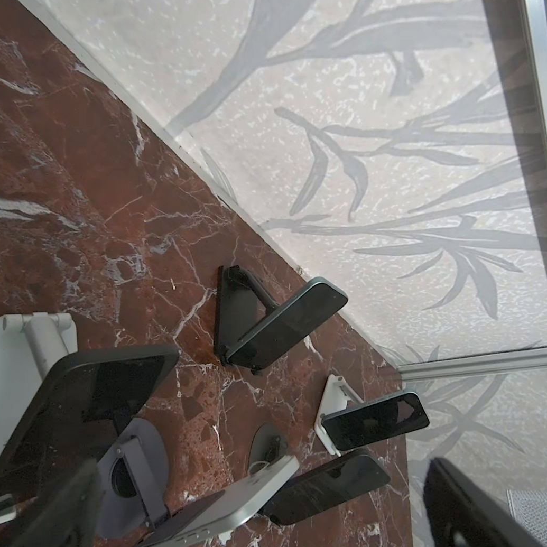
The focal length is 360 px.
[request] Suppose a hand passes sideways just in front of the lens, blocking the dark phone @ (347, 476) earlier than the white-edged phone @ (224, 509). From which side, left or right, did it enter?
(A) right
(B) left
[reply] A
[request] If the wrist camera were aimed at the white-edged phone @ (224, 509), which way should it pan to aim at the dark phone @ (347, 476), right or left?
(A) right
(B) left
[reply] A
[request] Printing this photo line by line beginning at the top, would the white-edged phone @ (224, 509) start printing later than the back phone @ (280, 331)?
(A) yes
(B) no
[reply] A
